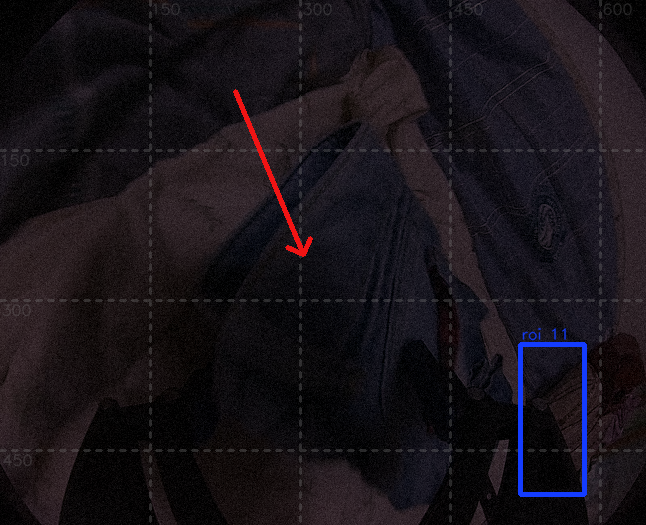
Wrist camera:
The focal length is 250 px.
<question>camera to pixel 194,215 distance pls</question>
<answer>10.2 cm</answer>
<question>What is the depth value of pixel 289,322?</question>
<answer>7.9 cm</answer>
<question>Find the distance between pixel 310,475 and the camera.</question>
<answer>10.9 cm</answer>
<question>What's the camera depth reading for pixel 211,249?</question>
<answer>10.4 cm</answer>
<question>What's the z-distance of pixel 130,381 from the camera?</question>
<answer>7.4 cm</answer>
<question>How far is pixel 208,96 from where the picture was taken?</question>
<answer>9.4 cm</answer>
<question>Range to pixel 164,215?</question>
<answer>9.1 cm</answer>
